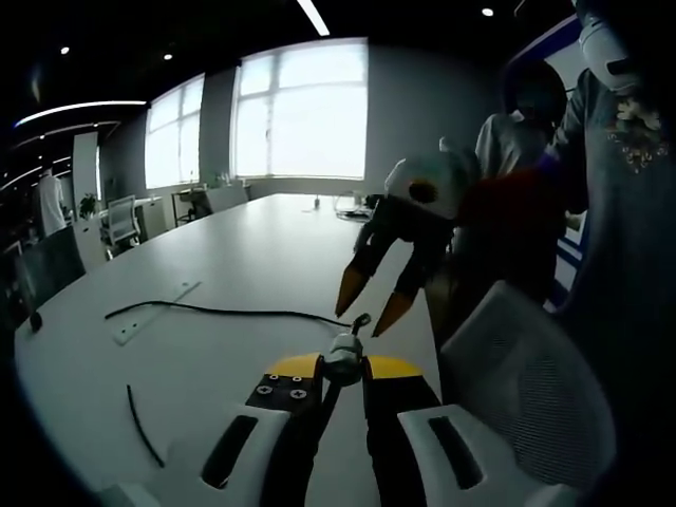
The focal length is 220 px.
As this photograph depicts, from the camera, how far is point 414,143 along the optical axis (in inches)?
78.81

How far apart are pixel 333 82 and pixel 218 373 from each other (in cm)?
277.5

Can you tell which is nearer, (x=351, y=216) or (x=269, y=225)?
(x=269, y=225)

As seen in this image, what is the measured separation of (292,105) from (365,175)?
51.09 inches

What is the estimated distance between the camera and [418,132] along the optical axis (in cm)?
194.8

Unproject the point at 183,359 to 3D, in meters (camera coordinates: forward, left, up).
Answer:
(0.279, 0.269, -0.176)

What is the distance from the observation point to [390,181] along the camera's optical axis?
20.5 cm

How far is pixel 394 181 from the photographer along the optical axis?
198 millimetres

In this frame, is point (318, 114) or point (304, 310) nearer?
point (304, 310)

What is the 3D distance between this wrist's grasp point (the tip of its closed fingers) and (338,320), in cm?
31.7

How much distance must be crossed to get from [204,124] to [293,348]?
12.132 ft

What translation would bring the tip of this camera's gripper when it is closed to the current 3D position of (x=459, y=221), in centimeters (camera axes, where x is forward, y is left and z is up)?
(8.2, -11.3, 9.3)

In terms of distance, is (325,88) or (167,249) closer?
(167,249)

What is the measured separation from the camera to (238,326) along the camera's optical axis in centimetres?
38.2

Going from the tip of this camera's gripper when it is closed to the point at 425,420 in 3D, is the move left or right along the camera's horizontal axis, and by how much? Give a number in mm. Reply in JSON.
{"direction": "right", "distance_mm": 23}

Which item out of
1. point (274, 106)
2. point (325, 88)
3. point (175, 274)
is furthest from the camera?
point (274, 106)

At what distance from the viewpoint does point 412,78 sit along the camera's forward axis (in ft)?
5.68

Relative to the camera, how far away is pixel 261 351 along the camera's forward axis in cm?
33.3

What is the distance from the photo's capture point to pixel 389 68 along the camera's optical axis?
174.9 cm

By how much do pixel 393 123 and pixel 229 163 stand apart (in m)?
2.19

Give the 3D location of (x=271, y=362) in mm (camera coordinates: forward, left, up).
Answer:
(314, 111, -169)

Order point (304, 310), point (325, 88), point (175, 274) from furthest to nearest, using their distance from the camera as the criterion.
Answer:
point (325, 88), point (175, 274), point (304, 310)

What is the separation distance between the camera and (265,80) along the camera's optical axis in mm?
2147

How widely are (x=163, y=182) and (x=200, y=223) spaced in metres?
3.65

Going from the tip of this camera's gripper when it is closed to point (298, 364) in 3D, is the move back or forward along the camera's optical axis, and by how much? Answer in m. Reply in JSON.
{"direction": "back", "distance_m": 0.019}

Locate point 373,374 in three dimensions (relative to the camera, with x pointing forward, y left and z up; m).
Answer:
(0.091, -0.014, -0.054)

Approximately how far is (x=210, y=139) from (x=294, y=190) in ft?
5.51
